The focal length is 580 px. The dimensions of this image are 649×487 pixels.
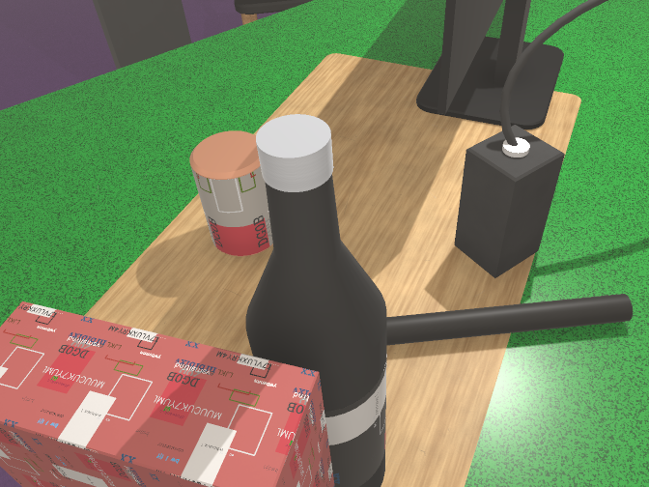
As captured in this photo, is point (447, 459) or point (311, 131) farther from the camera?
point (447, 459)

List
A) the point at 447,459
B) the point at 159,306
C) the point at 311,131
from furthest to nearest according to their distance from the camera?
the point at 159,306 > the point at 447,459 > the point at 311,131

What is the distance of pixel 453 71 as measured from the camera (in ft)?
1.73

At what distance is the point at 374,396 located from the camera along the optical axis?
0.33 meters

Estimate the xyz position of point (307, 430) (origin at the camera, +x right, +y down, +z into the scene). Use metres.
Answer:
(-0.007, 0.081, 0.254)

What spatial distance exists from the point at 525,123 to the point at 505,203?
0.27 metres

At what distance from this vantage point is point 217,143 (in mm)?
564

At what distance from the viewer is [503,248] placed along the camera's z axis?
1.754 feet

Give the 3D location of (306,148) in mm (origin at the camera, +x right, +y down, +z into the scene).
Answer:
(-7, -37, 226)

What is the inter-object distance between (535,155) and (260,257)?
286 mm

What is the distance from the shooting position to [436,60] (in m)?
0.87

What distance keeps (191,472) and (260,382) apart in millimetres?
45

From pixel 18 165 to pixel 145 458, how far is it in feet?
2.08

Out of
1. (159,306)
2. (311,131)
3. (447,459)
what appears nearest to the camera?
(311,131)

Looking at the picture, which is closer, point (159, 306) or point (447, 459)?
point (447, 459)

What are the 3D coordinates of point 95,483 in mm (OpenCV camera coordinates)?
(-104, 109, 270)

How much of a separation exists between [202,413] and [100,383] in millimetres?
50

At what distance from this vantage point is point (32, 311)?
29.0cm

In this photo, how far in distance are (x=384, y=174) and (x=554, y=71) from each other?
1.055 ft

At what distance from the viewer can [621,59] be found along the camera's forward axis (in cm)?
84.0

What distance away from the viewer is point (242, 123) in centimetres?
78.6

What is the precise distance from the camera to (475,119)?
74.9 centimetres
